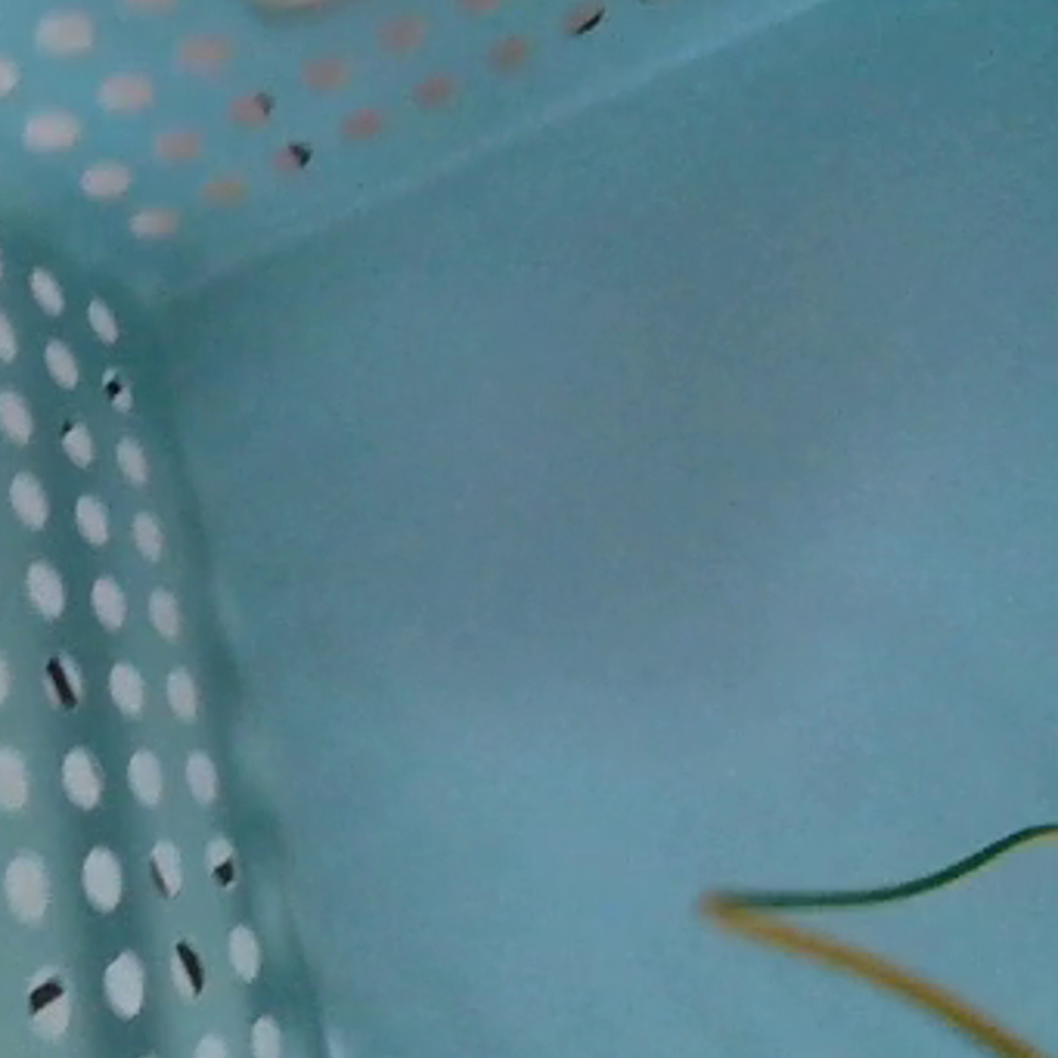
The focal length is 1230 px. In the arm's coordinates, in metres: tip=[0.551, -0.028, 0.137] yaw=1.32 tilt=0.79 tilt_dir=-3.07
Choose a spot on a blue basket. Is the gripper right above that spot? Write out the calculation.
Blue basket: pixel (66, 687)
Where the gripper would land: (735, 937)
Offset right in the picture ≈ -0.090 m
Offset up in the picture ≈ 0.039 m
Picture right, in the arm's axes = (cos(yaw), sin(yaw)) = (cos(1.32), sin(1.32)) = (0.248, 0.969)
Picture up, in the arm's axes = (-sin(yaw), cos(yaw)) = (-0.969, 0.248)
Move = offset right × picture right + offset up × picture up = -0.090 × (0.248, 0.969) + 0.039 × (-0.969, 0.248) = (-0.060, -0.078) m
New position = tip + move = (0.551, -0.028) + (-0.060, -0.078) = (0.491, -0.106) m
Length of the move = √((-0.060)² + (-0.078)²) = 0.098 m
Lined up (within 0.02 m)? 0.098 ≥ 0.02, so no
